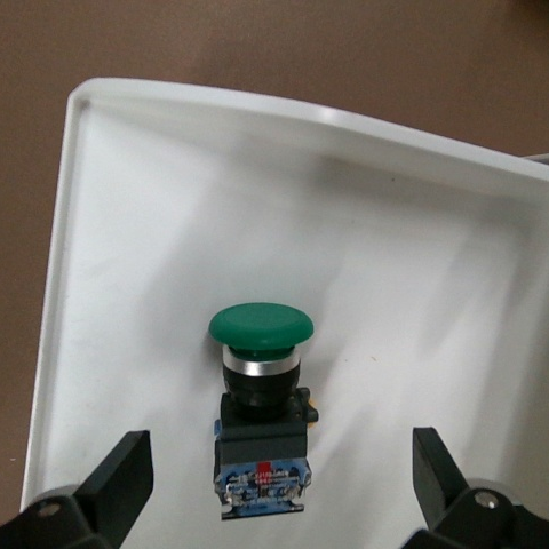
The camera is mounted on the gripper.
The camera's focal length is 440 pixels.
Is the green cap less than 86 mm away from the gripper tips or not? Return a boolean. true
